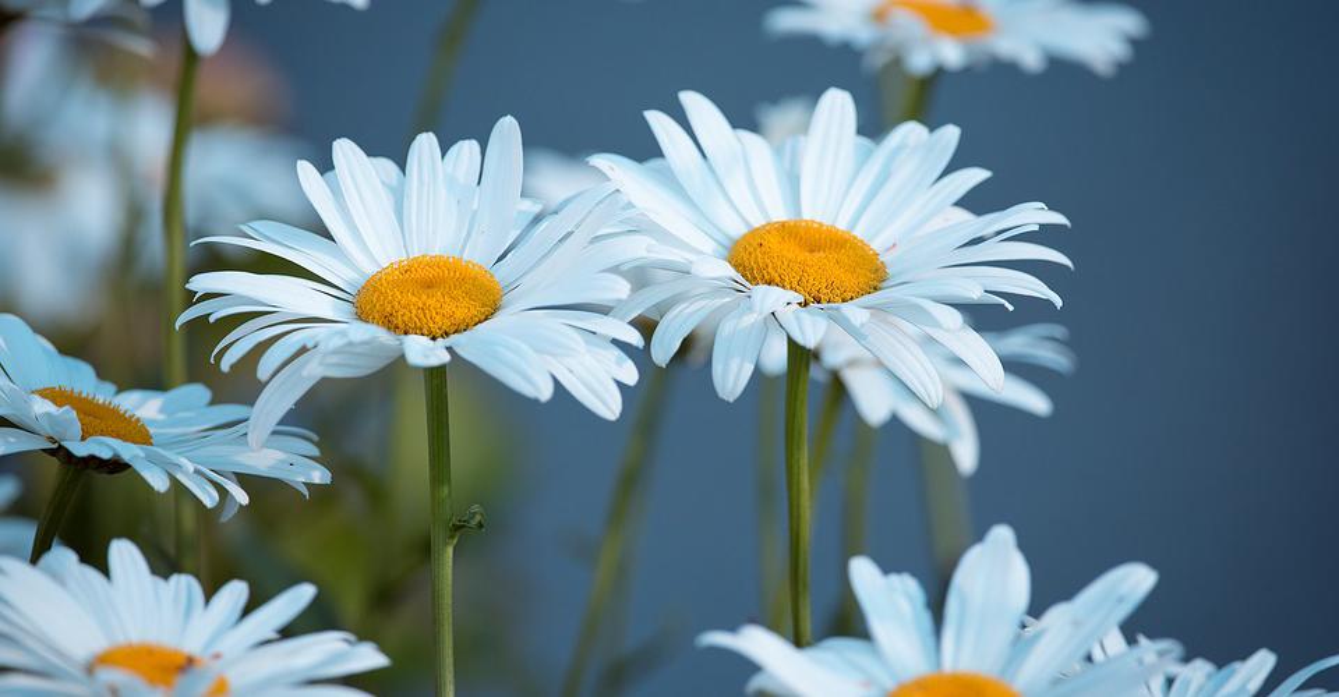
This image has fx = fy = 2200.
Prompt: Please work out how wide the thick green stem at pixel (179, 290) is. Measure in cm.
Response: 0.3 cm

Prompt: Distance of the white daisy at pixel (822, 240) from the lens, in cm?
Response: 29.8 cm

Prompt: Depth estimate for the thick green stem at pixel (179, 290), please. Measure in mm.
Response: 348 mm

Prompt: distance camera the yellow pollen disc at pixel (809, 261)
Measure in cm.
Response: 29.0 cm

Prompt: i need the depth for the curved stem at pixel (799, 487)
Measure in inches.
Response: 11.0 in

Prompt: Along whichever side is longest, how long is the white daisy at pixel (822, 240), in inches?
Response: 2.6 in

